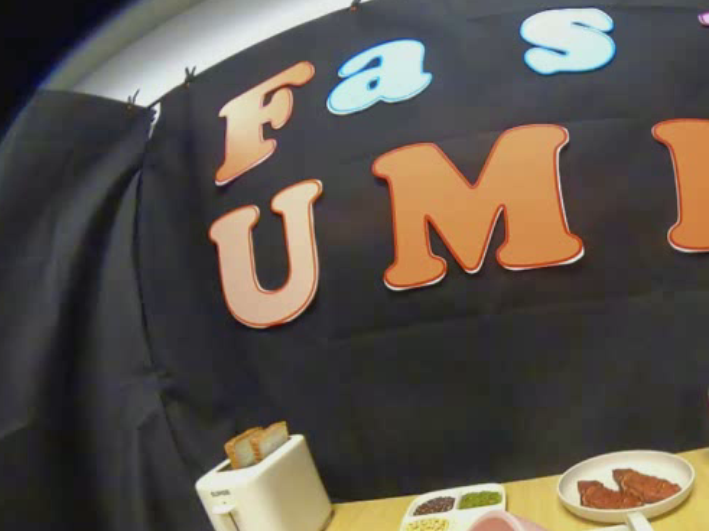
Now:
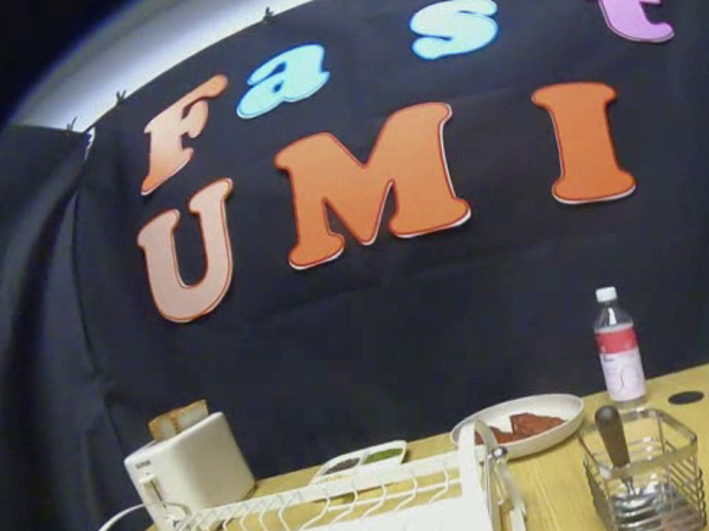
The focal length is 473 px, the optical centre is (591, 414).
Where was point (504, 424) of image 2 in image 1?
[608, 480]
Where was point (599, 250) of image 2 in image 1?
out of view
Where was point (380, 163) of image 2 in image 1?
[490, 185]
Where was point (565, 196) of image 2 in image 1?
[680, 243]
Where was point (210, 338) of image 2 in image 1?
[285, 346]
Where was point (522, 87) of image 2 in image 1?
[641, 117]
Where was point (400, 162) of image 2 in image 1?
[512, 186]
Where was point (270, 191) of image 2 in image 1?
[365, 200]
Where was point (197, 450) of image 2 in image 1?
[278, 480]
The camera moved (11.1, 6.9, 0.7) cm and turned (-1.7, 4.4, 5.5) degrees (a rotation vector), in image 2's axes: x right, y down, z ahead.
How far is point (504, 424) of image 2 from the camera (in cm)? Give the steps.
Match in image 1: (608, 480)
Lens distortion: too large to triangulate
Estimated depth ~ 72.6 cm
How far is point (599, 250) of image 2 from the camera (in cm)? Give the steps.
Match in image 1: out of view, so can't triangulate
Estimated depth ~ 81.6 cm
